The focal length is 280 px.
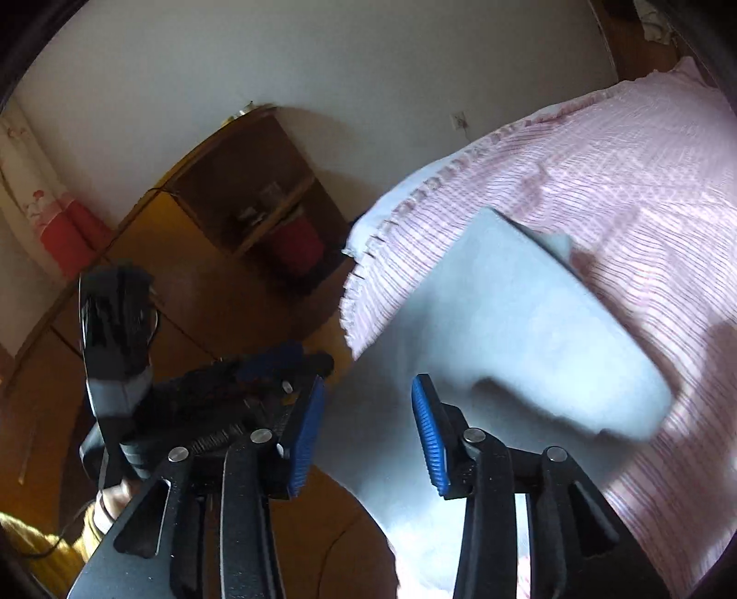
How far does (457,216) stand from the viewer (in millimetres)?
260

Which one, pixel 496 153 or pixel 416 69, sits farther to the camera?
pixel 416 69

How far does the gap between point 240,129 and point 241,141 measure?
4.4 cm

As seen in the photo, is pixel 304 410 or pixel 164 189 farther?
pixel 164 189

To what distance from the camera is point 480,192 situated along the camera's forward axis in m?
0.266

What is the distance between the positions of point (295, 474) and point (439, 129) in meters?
1.463

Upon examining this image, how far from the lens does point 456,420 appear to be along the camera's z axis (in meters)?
0.087

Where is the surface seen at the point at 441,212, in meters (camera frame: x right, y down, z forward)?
(0.073, -0.100, 0.274)

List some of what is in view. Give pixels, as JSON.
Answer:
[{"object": "pants", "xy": [521, 332]}]

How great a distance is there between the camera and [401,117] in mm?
1059

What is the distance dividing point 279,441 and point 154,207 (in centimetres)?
81.8

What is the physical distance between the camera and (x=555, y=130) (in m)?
0.281

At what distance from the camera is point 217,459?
0.068 metres

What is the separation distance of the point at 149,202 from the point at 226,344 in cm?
50.0

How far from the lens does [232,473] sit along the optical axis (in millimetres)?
58

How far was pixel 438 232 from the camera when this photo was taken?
0.858ft

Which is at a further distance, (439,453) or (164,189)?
(164,189)

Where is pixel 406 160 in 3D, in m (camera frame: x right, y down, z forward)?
(0.168, -0.698, 1.189)
